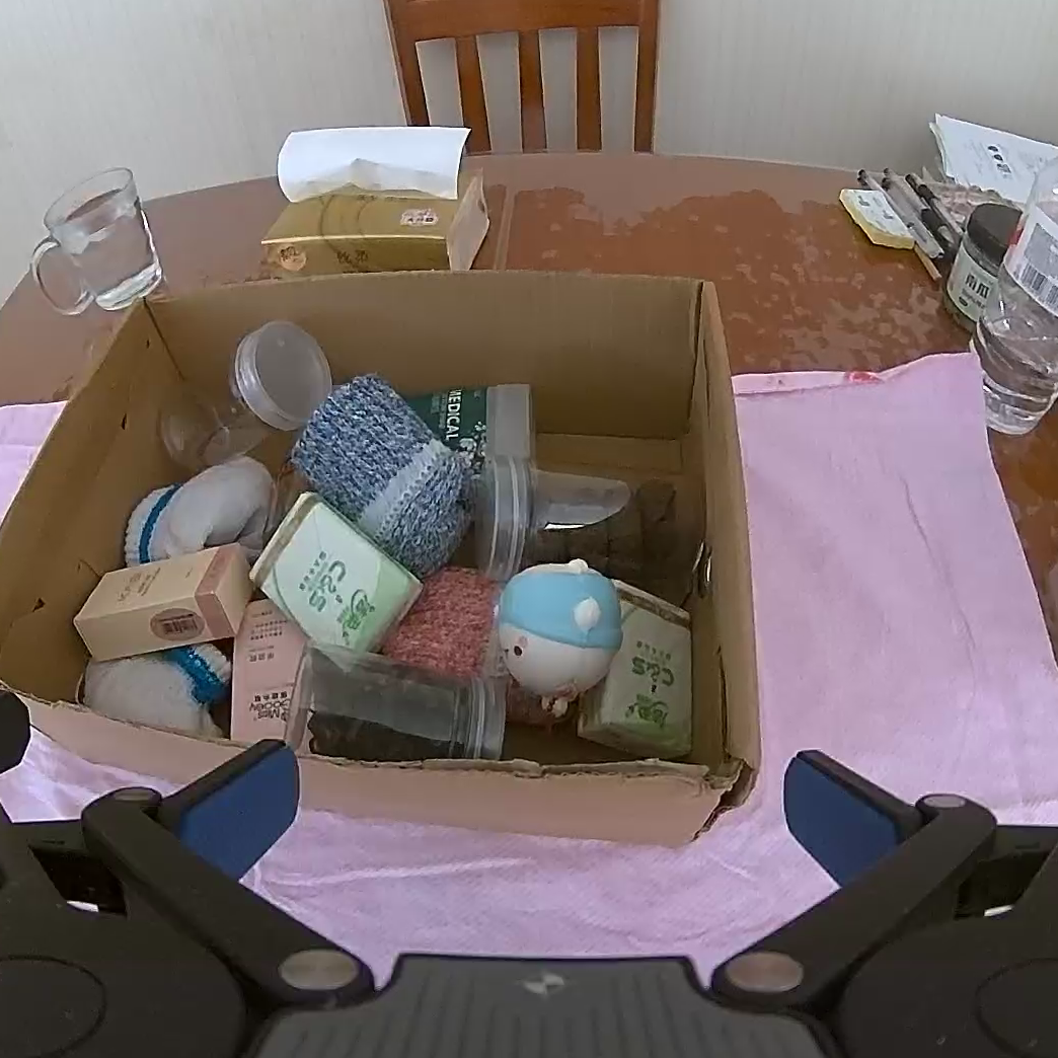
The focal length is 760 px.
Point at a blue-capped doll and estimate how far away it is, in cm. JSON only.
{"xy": [560, 628], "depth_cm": 25.7}
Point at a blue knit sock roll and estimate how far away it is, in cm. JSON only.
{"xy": [378, 471], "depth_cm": 30.0}
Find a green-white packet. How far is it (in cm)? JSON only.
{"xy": [332, 573], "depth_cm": 29.4}
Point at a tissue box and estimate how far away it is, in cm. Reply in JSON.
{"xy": [378, 208], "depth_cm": 43.9}
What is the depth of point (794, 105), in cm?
95.3
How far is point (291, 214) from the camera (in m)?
0.447
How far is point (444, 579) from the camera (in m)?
0.321
